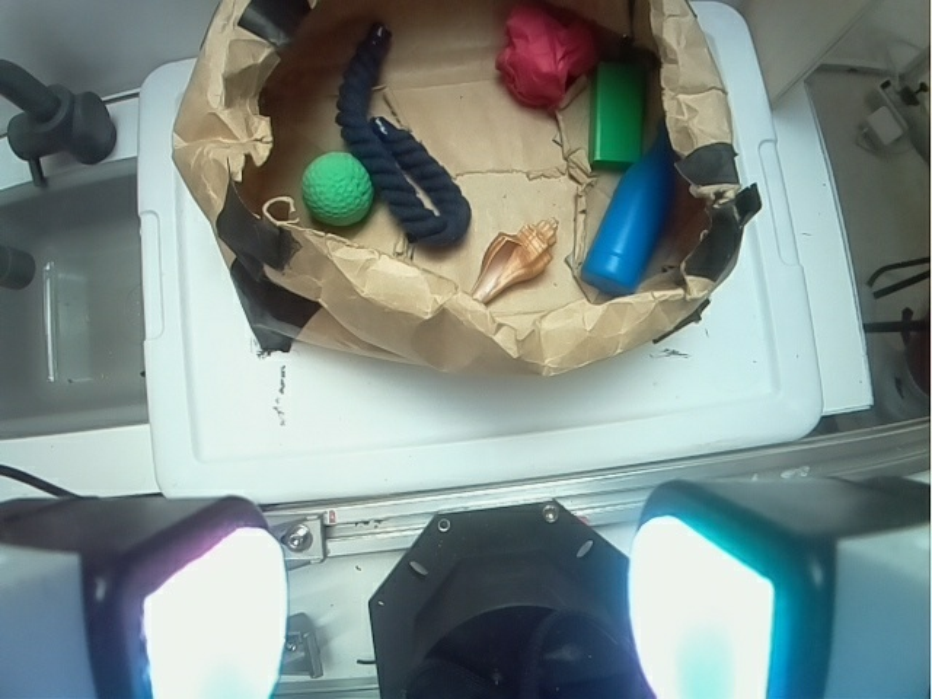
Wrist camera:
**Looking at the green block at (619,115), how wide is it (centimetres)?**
3.2 cm

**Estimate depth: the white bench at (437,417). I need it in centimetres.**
29.0 cm

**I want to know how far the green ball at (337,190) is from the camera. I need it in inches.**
10.6 in

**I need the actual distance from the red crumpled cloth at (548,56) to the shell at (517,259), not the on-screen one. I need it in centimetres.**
12.0 cm

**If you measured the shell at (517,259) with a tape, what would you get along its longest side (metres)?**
0.056 m

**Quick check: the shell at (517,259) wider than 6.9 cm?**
no

